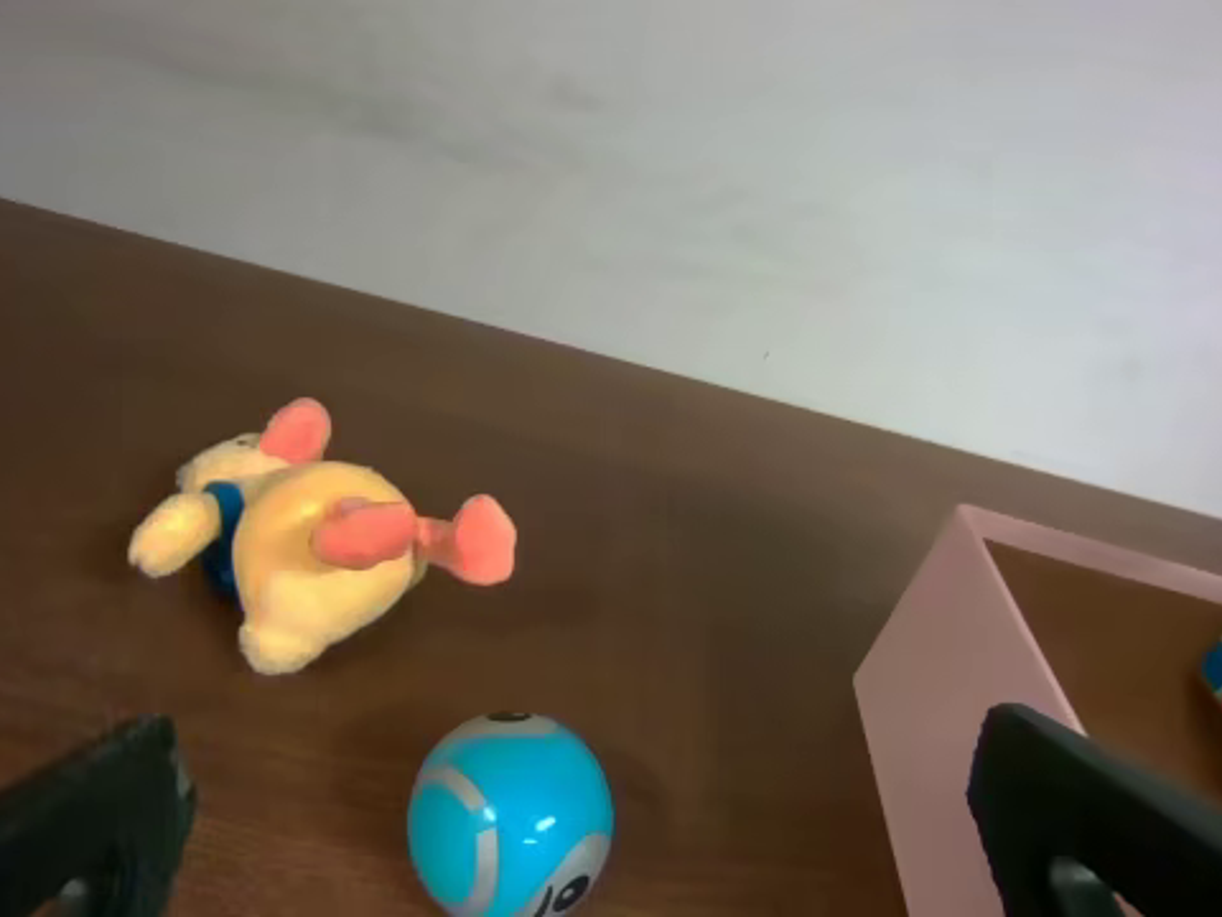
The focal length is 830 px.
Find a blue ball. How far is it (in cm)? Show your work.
Position in the image: (510, 798)
Edge pixels: (408, 815), (612, 815)
Size in the image = 612 - 408 = 204 px
True size ≈ 5.6 cm
Distance from the camera = focal length · true size / size in the image = 830 · 5.6 / 204 = 22.8 cm
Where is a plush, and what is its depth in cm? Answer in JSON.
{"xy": [306, 533], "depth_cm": 27.7}
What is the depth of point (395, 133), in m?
0.55
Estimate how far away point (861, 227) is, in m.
0.57
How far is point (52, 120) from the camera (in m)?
0.55
